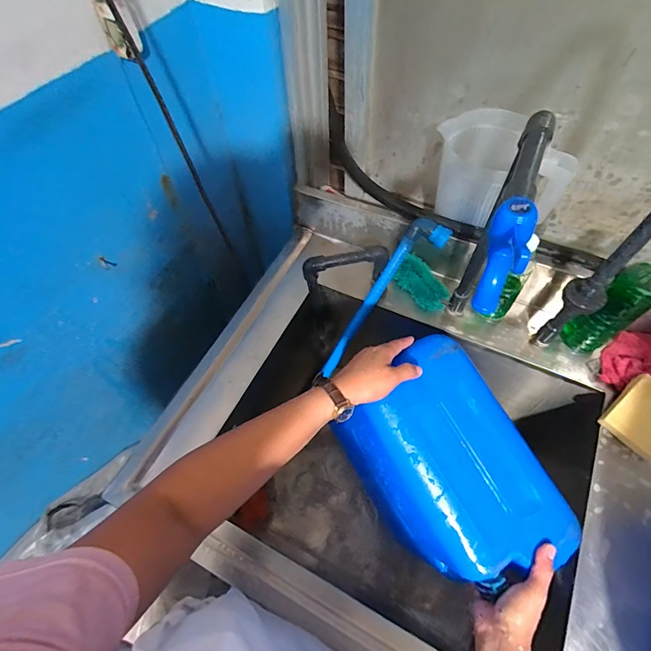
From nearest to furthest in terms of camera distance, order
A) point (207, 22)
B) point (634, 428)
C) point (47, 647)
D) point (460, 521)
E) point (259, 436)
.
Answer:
point (259, 436)
point (460, 521)
point (634, 428)
point (207, 22)
point (47, 647)

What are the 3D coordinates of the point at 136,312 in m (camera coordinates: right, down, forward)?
(-0.360, -0.025, 0.724)

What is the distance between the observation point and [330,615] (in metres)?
0.459

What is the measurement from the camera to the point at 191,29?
0.590m

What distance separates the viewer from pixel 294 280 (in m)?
0.753

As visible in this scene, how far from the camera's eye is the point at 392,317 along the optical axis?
0.771 meters

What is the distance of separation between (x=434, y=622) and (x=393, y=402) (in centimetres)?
57.2

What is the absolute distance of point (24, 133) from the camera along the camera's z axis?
0.435 meters

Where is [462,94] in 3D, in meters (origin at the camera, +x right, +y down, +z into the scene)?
(0.219, -0.369, 0.606)

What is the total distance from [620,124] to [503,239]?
44.5 centimetres

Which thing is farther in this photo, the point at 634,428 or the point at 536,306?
the point at 536,306

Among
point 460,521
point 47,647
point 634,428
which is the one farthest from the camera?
point 47,647

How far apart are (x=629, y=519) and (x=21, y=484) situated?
3.224ft

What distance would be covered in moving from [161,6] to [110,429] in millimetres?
748

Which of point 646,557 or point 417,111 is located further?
point 417,111

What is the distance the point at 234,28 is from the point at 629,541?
99.3 cm

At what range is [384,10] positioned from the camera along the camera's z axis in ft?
1.858

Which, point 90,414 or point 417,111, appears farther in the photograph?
point 90,414

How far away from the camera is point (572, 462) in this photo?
61.1 centimetres

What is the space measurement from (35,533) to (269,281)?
0.660 metres

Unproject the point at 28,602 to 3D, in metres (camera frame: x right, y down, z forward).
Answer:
(-0.542, 0.505, 0.692)

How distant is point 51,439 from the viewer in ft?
2.289

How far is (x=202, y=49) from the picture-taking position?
622mm
